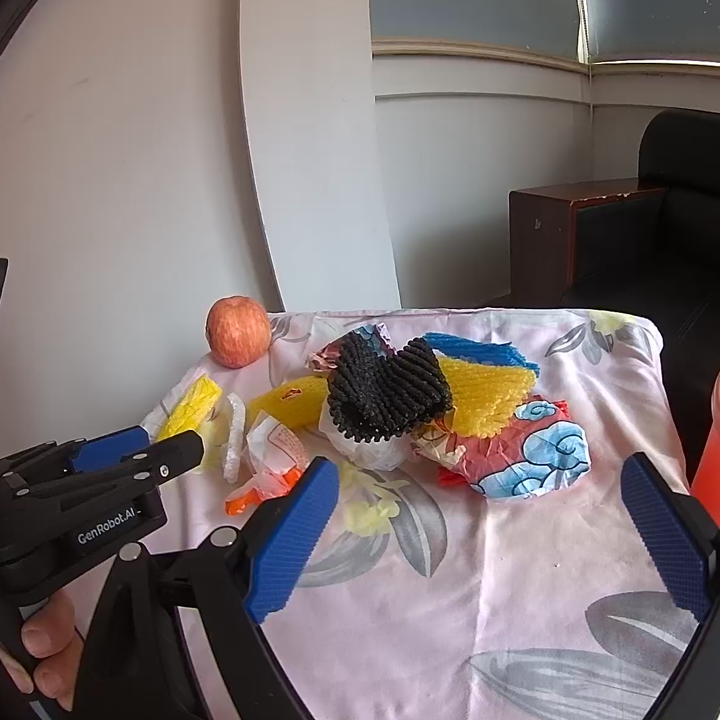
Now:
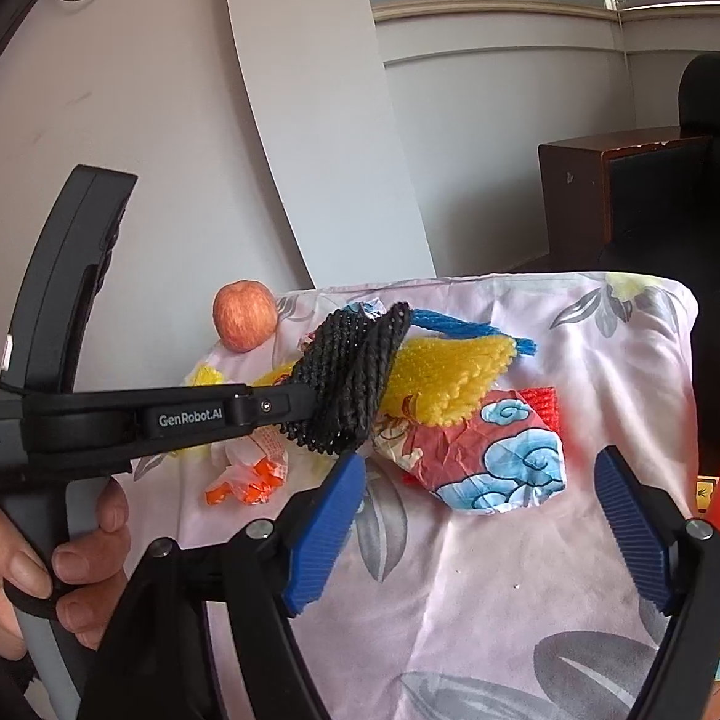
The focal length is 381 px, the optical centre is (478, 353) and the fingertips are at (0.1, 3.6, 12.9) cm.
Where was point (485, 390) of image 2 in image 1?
[517, 403]
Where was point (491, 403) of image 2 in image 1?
[522, 404]
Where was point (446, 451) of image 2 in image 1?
[488, 445]
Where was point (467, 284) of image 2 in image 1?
[464, 315]
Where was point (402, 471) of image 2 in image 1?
[442, 470]
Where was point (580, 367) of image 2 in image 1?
[578, 387]
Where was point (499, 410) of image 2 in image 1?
[530, 409]
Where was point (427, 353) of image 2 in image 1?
[452, 372]
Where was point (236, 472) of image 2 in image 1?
[264, 480]
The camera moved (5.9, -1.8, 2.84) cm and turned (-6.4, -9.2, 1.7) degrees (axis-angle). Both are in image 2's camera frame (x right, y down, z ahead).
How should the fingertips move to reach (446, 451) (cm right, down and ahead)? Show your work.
In image 1: (488, 445)
Lens distortion: small
Corrected for the turn = (488, 445) rotated by (6.4, 9.2, -1.7) degrees = (551, 401)
Disparity in x = 551 - 446 = 105 px
Pixels from centre = 551 - 478 = 73 px
Depth = (focal length * move right - pixels from centre * move ahead) / disparity = (381 * 5.9 - 73 * 2.84) / 105 = (2247.9 - 207.32) / 105 = 2040.58 / 105 = 19.4 cm
Right of the camera = (x - centre x) * depth / focal length = (446 - 478) * 19.4 / 381 = -1.6 cm
Down from the camera = (y - centre y) * depth / focal length = (451 - 353) * 19.4 / 381 = 5.0 cm
From the fingertips = (right, down, depth) - fingertips = (-1.6, 5.0, 19.4) - (0.1, 3.6, 12.9) = (-1.7, 1.4, 6.5) cm
Between the fingers? no
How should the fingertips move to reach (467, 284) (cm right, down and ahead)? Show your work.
In image 1: (464, 315)
Lens distortion: small
Corrected for the turn = (464, 315) rotated by (6.4, 9.2, -1.7) degrees = (524, 270)
Disparity in x = 524 - 467 = 57 px
Pixels from centre = 524 - 478 = 46 px
Depth = (focal length * move right - pixels from centre * move ahead) / disparity = (381 * 5.9 - 46 * 2.84) / 57 = (2247.9 - 130.64) / 57 = 2117.26 / 57 = 37.1 cm
Right of the camera ≈ -1.1 cm
Down from the camera ≈ -6.9 cm
From the fingertips = (right, down, depth) - fingertips = (-1.1, -6.9, 37.1) - (0.1, 3.6, 12.9) = (-1.2, -10.5, 24.2) cm
Between the fingers? no
